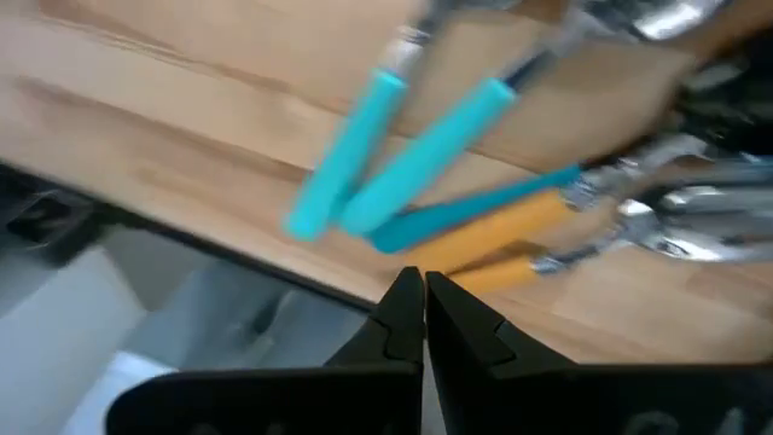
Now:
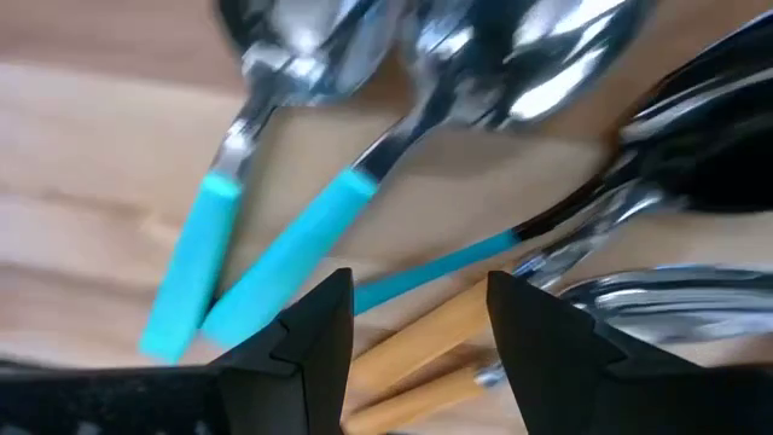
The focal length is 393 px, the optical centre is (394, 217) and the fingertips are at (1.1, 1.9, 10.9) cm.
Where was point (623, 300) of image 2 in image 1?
[692, 199]
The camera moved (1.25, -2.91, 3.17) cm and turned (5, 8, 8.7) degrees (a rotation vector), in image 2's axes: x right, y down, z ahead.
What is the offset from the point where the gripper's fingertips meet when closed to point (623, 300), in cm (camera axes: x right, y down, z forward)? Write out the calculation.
In image 1: (692, 199)
Lens distortion: small
With the camera's turn undone = (692, 199) rotated by (-5, -8, -8.7) degrees = (609, 196)
Shift in y = 196 - 300 = -104 px
Pixels from centre = 196 - 217 = -21 px
Depth = (focal length × move down - pixels from centre × move ahead) / shift = (393 × (-2.91) - (-21) × 3.17) / (-104) = (-1143.63 - (-66.57)) / (-104) = -1077.06 / (-104) = 10.4 cm
Right of the camera = (x - centre x) × depth / focal length = (623 - 394) × 10.4 / 393 = 6.1 cm
Down from the camera = (y - centre y) × depth / focal length = (300 - 217) × 10.4 / 393 = 2.2 cm
From the fingertips = (right, down, depth) - fingertips = (6.1, 2.2, 10.4) - (1.1, 1.9, 10.9) = (5.0, 0.3, -0.5) cm
Between the fingers? no
